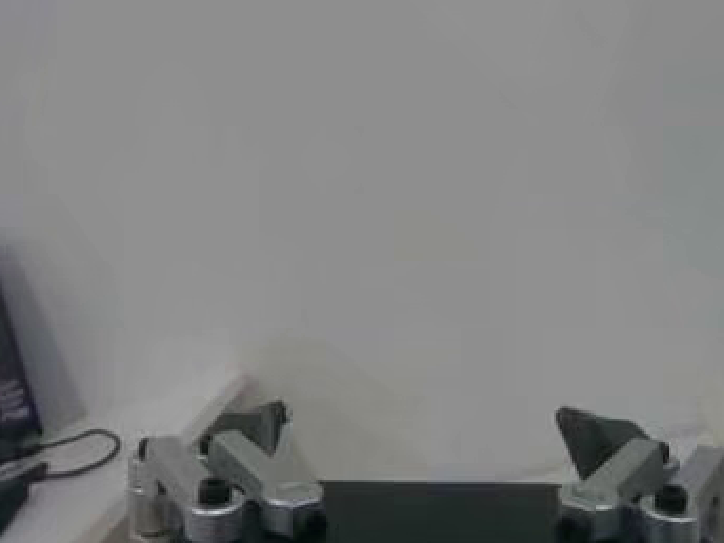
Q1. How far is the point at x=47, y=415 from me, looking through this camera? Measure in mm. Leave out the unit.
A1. 873

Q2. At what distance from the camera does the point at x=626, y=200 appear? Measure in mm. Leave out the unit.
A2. 668

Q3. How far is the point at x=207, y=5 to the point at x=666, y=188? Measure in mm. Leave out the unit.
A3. 505

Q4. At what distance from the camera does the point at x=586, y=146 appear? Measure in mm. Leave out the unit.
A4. 666

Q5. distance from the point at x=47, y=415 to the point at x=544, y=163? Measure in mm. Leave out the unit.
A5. 663

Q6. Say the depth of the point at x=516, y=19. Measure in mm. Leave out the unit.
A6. 656

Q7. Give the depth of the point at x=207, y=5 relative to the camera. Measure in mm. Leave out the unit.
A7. 726

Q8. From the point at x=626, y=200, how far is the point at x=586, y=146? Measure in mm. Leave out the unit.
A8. 67

